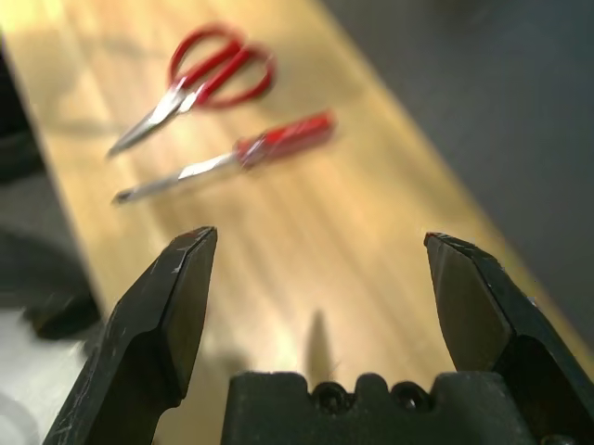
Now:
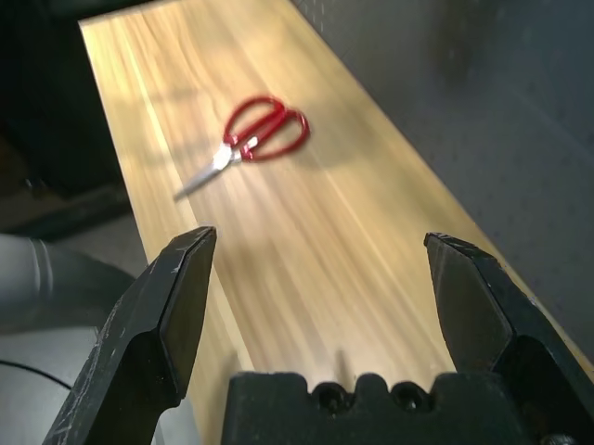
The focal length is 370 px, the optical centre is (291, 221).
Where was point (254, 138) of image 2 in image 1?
[208, 81]
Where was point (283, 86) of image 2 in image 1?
[242, 13]
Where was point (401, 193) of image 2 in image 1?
[382, 149]
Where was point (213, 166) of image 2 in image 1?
[157, 116]
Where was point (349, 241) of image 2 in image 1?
[325, 205]
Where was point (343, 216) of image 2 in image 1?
[318, 176]
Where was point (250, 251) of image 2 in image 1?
[207, 218]
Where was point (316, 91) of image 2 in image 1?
[281, 24]
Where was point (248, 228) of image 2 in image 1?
[204, 189]
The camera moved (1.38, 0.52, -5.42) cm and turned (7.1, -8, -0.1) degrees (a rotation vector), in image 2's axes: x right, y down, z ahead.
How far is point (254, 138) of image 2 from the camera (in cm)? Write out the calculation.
Same point in image 1: (208, 81)
Lens distortion: small
Corrected for the turn = (208, 81) rotated by (-7.1, 8, 0.1) degrees = (263, 134)
Parallax in x = 263 - 254 = 9 px, too small to triangulate
Depth ≈ 40.7 cm
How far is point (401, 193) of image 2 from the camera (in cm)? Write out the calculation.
Same point in image 1: (382, 149)
Lens distortion: small
Corrected for the turn = (382, 149) rotated by (-7.1, 8, 0.1) degrees = (437, 194)
Parallax in x = 437 - 401 = 36 px
Pixels from centre = 437 - 291 = 146 px
Depth = (focal length × move right - pixels from centre × move ahead) / parallax = (370 × 1.38 - 146 × (-5.42)) / 36 = (510.6 - (-791.32)) / 36 = 1301.92 / 36 = 36.2 cm
